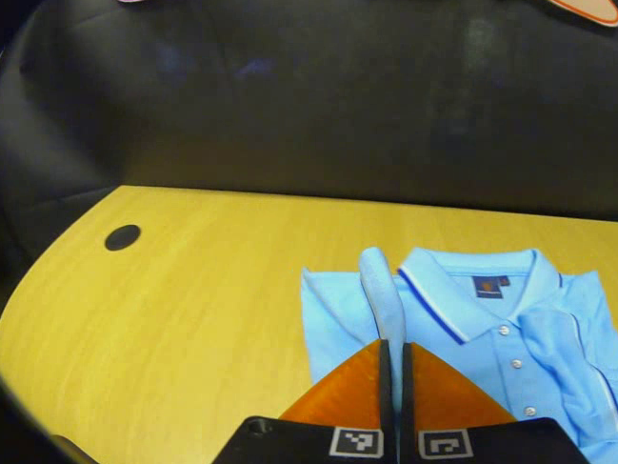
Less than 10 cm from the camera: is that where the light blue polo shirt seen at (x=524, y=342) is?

No

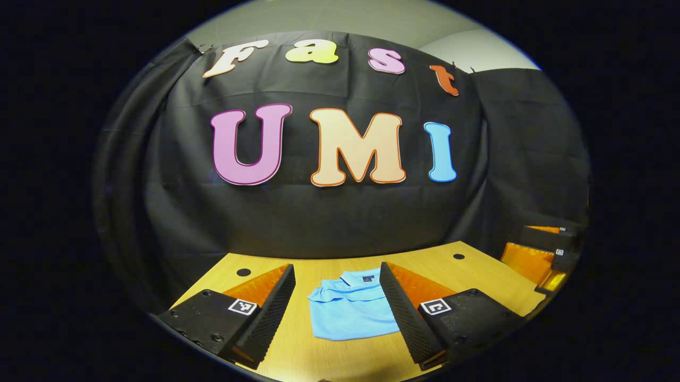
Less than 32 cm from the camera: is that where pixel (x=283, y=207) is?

No

